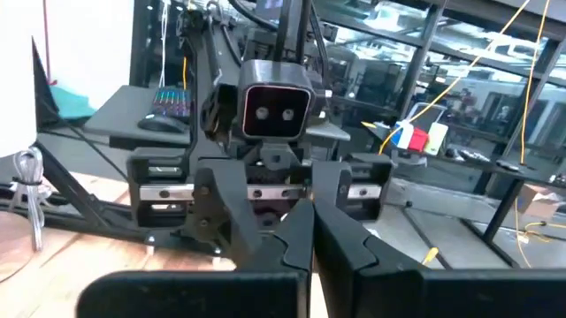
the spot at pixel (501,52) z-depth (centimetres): 341.6
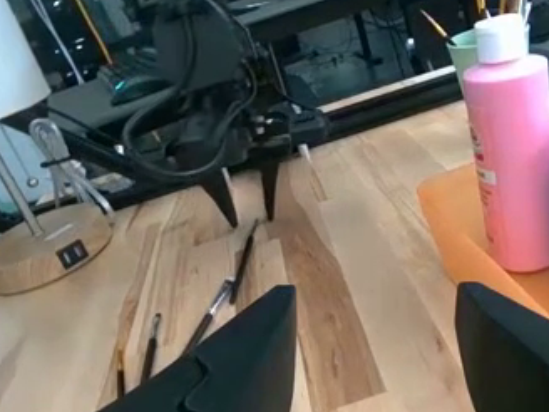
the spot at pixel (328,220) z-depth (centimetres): 51.0
